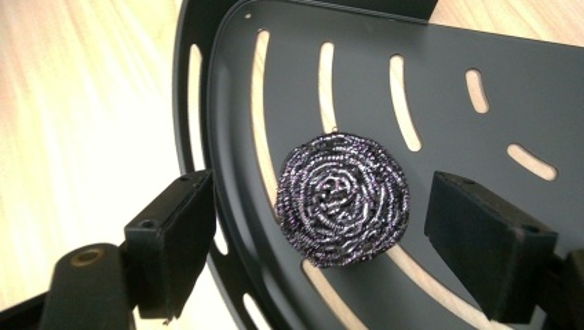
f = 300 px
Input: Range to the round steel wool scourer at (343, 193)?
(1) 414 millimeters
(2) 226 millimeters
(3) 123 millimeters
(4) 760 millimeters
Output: (3) 123 millimeters
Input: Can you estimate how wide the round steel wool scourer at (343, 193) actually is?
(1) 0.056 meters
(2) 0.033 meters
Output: (1) 0.056 meters
